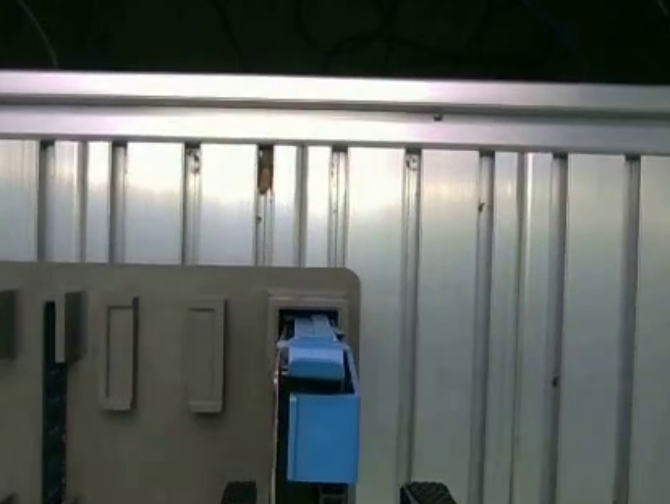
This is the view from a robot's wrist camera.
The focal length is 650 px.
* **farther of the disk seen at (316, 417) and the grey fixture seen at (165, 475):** The grey fixture.
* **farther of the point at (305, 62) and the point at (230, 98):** The point at (305, 62).
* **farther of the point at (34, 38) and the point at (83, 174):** The point at (34, 38).
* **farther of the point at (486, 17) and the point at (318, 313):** The point at (486, 17).
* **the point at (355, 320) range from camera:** 35cm.
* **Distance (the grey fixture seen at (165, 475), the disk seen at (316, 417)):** 18cm.
